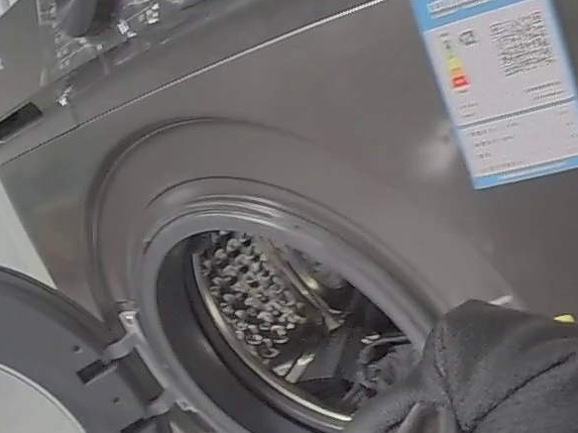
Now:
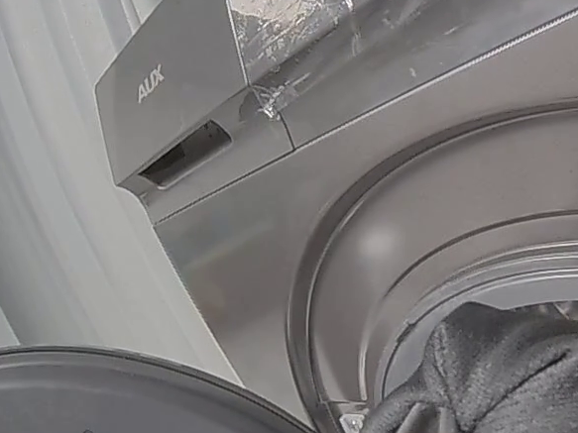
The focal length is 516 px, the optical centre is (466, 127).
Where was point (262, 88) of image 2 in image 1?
[59, 86]
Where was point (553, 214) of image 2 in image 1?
[214, 178]
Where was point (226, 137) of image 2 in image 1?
[39, 113]
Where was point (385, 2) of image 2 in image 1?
[118, 49]
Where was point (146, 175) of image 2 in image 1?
out of view
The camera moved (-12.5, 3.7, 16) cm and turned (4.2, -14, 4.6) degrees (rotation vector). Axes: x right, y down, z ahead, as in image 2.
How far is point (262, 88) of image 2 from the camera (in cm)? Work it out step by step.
Match in image 1: (59, 86)
Lens distortion: too large to triangulate
Depth by eye ≈ 25.0 cm
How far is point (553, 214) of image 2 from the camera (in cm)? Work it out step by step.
Match in image 1: (214, 178)
Lens distortion: too large to triangulate
Depth by eye ≈ 21.8 cm
